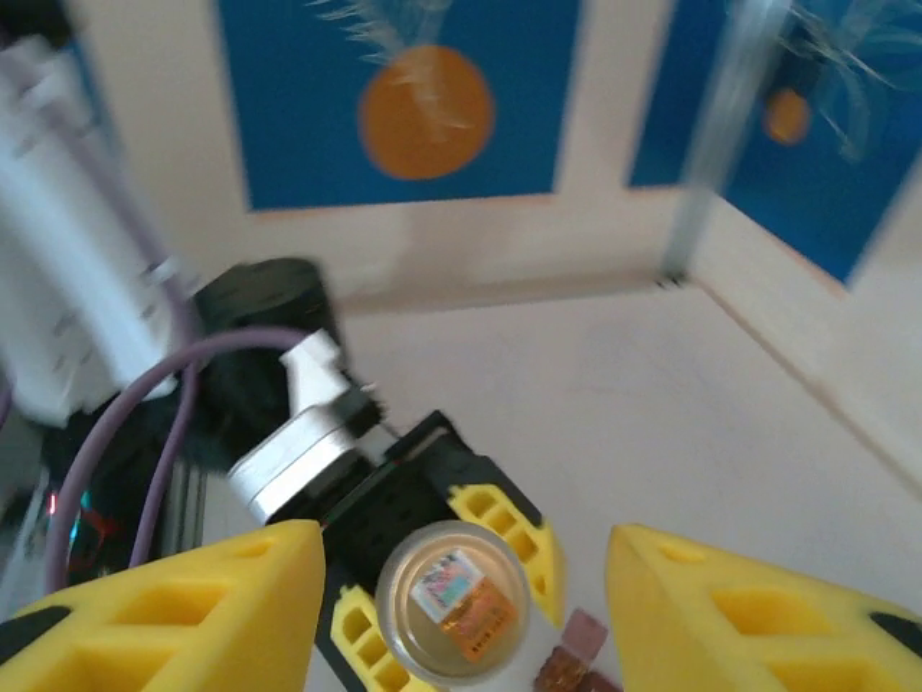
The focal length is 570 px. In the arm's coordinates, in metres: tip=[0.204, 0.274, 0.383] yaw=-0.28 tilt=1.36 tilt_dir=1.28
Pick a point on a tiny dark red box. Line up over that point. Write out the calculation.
Tiny dark red box: pixel (574, 656)
Where the gripper would land: below the image
Error right in the image ≈ 0.112 m
Error up in the image ≈ 0.130 m
Image right, in the arm's axes = (cos(yaw), sin(yaw)) = (cos(-0.28), sin(-0.28)) = (0.961, -0.276)
Image up, in the arm's axes = (-sin(yaw), cos(yaw)) = (0.276, 0.961)
Move = error right · image right + error up · image up = 0.112 · (0.961, -0.276) + 0.130 · (0.276, 0.961) = (0.144, 0.094) m
New position = tip + move = (0.204, 0.274) + (0.144, 0.094) = (0.348, 0.368) m
Length of the move = √(0.144² + 0.094²) = 0.172 m
Already lined up (within 0.02 m)? 0.172 ≥ 0.02, so no
